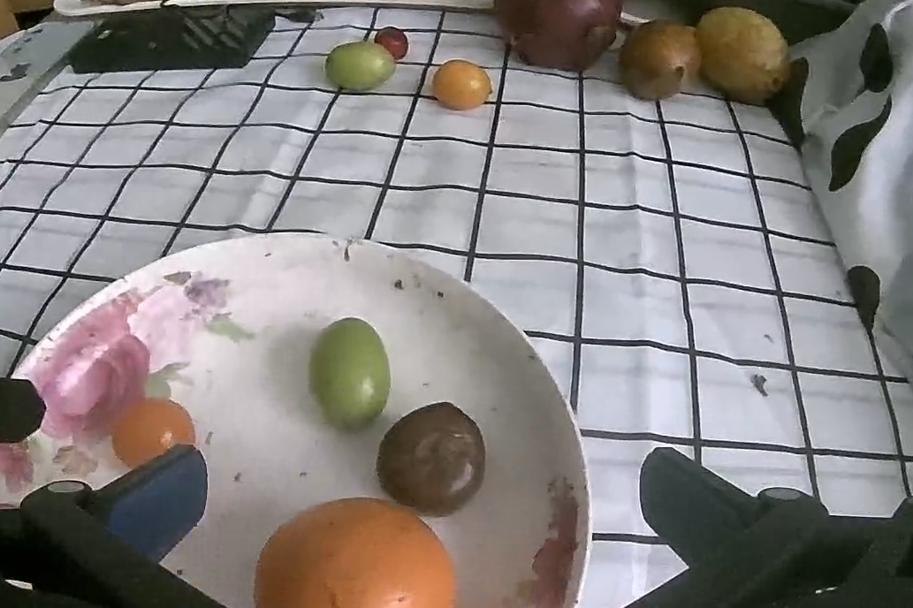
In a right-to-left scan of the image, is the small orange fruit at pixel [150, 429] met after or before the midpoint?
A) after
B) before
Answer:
A
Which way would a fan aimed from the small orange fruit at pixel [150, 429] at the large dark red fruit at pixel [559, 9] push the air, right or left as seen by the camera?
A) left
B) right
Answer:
B
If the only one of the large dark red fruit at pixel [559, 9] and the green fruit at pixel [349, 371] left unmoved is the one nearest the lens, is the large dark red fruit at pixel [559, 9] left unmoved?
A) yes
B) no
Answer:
B
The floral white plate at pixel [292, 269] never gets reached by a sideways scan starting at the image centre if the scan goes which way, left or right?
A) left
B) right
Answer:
B
